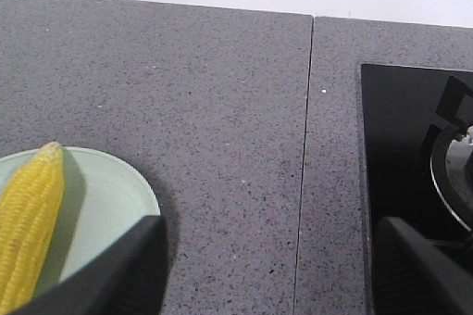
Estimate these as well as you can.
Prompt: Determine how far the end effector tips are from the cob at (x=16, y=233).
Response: 10.8 inches

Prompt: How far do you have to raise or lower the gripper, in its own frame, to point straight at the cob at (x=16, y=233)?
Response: 4.3 inches down

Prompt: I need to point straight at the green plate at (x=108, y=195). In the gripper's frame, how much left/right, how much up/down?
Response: 5.5 inches to the left / 4.6 inches down

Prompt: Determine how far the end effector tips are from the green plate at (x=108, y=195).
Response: 12.1 inches

